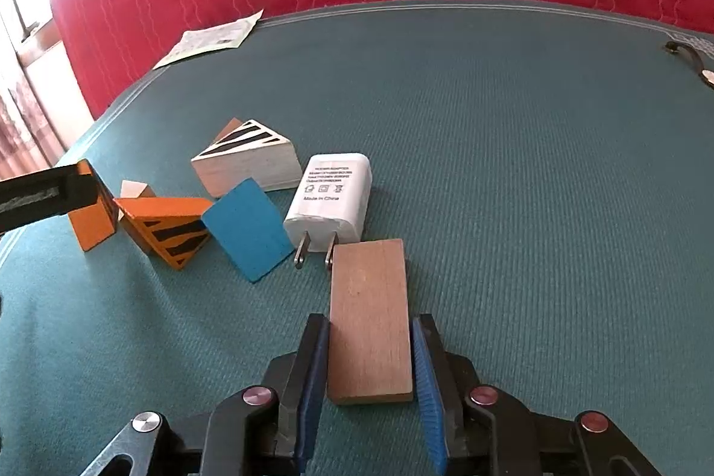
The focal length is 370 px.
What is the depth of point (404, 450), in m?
0.103
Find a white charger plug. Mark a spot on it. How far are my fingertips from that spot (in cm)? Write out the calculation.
Where the fingertips would meet: pixel (371, 330), depth ≈ 12.9 cm
White charger plug: pixel (332, 198), depth ≈ 15.2 cm
Ahead = object depth - fingertip depth = 15.2 - 12.9 = 2.3 cm
Right of the fingertips ≈ -1.6 cm
Down from the fingertips ≈ -4.8 cm
Total distance = √(ahead² + right² + down²) = √(2.3² + (-1.6)² + (-4.8)²) = 5.6 cm
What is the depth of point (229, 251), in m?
0.154
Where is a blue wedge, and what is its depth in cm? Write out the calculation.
Position in the image: (247, 228)
Opposite edges: (225, 195), (277, 266)
Apparent span = √((277 - 225)² + (266 - 195)²) = 88 px
Actual span ≈ 3.9 cm
Distance = focal length × actual span / apparent span = 370 × 3.9 / 88 = 16.4 cm
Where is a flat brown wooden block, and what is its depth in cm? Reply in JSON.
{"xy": [368, 313], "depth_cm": 12.3}
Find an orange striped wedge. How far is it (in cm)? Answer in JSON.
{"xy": [167, 230], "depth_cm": 15.5}
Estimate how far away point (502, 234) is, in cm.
15.3
